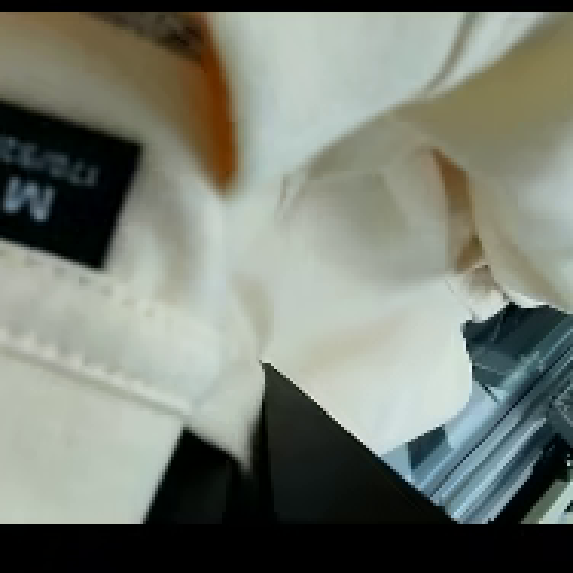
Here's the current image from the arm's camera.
In this image, the depth of the spot at pixel (483, 434) is roughly 51 centimeters.
Relative to the camera, the spot at pixel (571, 397) sits at a depth of 57 centimeters.
The spot at pixel (559, 422) is at a depth of 56 centimeters.
From the viewpoint of this photo, the spot at pixel (476, 394) is 44 centimeters away.
